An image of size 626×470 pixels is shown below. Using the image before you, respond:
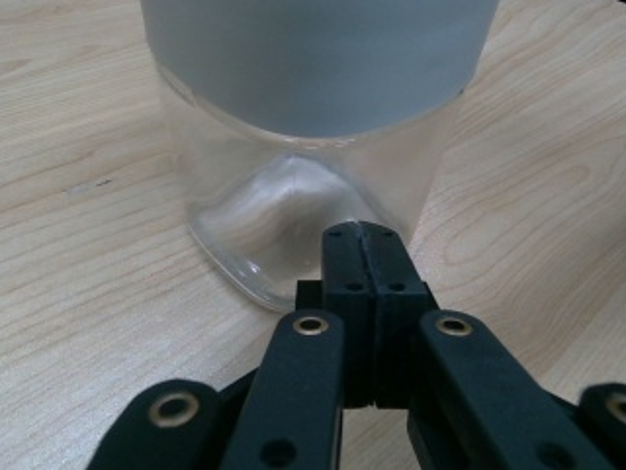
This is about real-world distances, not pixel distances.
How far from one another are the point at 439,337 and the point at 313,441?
0.097 ft

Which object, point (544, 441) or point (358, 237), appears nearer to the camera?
point (544, 441)

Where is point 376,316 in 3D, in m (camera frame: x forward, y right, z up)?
(0.082, 0.012, -0.016)

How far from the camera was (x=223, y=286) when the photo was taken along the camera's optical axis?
0.217 metres

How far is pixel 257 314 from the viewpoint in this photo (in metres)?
0.214

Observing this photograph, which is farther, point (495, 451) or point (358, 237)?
point (358, 237)

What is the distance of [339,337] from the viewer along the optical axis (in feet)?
0.234

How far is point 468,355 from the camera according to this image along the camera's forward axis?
65 mm

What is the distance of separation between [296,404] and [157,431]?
0.058 ft

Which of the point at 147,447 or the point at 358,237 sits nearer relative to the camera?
the point at 147,447

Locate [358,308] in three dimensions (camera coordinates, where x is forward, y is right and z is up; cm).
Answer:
(8.3, 0.9, -1.4)

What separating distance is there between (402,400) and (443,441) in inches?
0.78

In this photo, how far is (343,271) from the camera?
0.301 feet

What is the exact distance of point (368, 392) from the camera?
8.6cm

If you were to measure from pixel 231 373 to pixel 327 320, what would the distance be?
0.383ft

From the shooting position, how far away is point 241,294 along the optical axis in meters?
0.217

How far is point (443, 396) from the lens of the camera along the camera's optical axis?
0.206 feet
